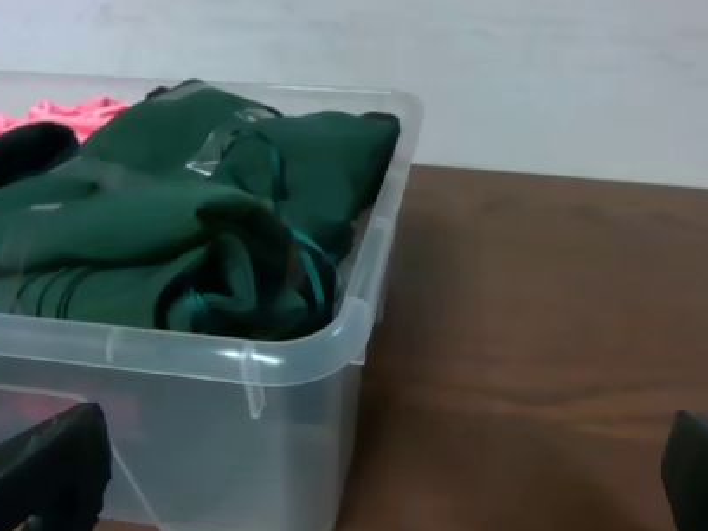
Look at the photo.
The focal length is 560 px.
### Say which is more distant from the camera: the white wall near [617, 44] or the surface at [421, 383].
The white wall near [617, 44]

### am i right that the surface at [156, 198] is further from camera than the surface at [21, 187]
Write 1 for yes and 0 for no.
0

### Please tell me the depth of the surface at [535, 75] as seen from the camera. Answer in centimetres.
53.7 centimeters

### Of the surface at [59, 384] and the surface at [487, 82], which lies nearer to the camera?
The surface at [59, 384]

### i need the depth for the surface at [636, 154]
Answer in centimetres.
55.6 centimeters

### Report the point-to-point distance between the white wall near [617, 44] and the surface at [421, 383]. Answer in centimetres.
38.5 centimeters

